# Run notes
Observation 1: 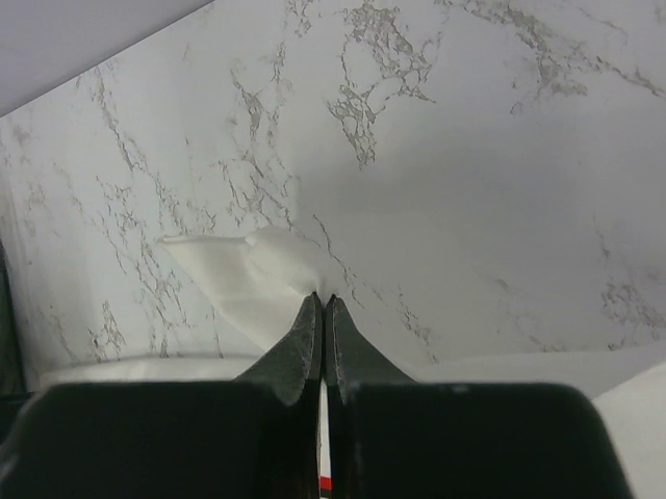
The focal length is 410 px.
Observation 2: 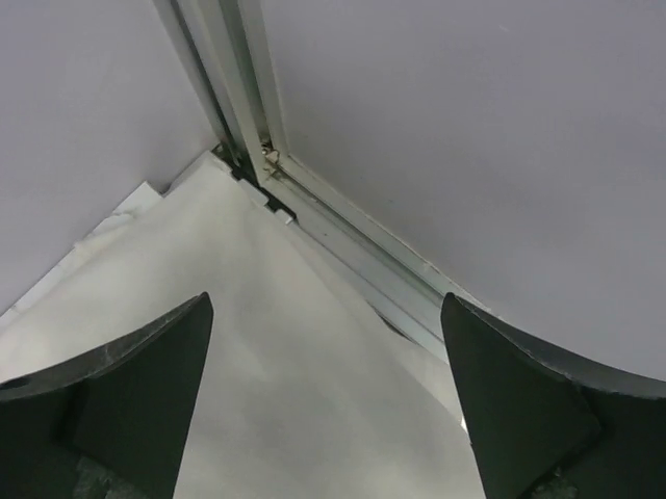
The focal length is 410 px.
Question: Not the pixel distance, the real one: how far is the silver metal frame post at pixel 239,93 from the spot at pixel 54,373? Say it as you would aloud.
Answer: fifteen centimetres

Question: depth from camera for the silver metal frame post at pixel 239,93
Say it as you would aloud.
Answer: nineteen centimetres

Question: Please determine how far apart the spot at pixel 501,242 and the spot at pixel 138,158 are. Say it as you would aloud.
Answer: seventeen centimetres

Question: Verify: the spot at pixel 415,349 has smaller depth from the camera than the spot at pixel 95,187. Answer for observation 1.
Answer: yes

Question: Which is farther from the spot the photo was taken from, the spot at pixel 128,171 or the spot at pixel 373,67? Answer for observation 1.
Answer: the spot at pixel 128,171

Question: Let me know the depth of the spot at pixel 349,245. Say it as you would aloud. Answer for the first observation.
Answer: twenty-six centimetres

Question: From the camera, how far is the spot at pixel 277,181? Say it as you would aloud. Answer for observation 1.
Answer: twenty-eight centimetres

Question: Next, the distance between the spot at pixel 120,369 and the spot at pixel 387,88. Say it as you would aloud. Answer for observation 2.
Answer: eleven centimetres

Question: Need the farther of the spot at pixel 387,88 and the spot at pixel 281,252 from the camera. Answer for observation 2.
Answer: the spot at pixel 281,252

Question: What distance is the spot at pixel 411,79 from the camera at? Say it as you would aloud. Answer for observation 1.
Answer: twenty-three centimetres

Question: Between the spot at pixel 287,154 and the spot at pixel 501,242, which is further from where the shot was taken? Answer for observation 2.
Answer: the spot at pixel 287,154

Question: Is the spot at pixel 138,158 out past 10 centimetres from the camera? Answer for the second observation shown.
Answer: yes

